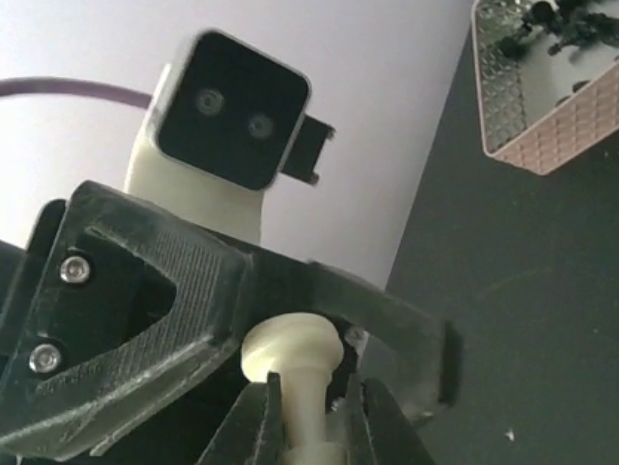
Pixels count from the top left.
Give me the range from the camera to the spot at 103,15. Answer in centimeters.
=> 57.8 cm from the camera.
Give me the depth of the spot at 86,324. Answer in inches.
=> The spot at 86,324 sits about 5.5 in away.
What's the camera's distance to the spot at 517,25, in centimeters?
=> It's 50.5 cm away.
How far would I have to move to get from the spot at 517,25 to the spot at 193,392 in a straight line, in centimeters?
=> Approximately 46.4 cm.
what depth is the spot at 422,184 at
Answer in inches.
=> The spot at 422,184 sits about 24.8 in away.
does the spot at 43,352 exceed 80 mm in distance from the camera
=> yes
